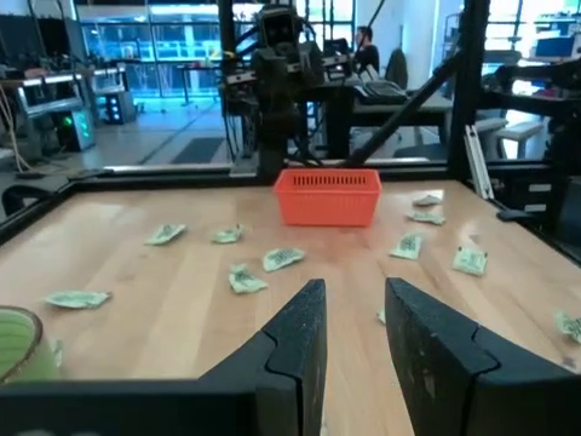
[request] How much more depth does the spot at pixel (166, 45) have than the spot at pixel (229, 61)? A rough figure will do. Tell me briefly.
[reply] Depth difference is 436 cm.
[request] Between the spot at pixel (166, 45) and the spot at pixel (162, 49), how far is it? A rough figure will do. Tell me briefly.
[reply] They're about 6 cm apart.
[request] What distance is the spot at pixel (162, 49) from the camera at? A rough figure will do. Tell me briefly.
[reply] It's 494 cm away.
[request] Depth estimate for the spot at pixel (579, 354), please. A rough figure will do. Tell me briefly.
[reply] Looks like 30 cm.
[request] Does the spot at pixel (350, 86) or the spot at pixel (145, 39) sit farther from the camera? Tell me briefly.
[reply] The spot at pixel (145, 39) is more distant.
